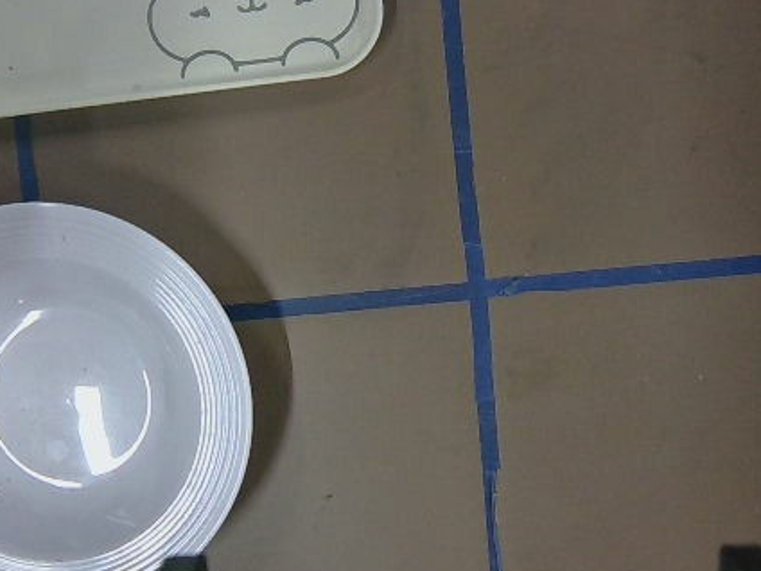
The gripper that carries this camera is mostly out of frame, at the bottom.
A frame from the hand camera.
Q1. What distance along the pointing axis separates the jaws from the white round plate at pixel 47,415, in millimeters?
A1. Approximately 313 mm.

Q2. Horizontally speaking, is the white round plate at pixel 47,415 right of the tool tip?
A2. no

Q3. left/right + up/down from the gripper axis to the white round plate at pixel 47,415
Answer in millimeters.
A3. Left by 213 mm, down by 62 mm.

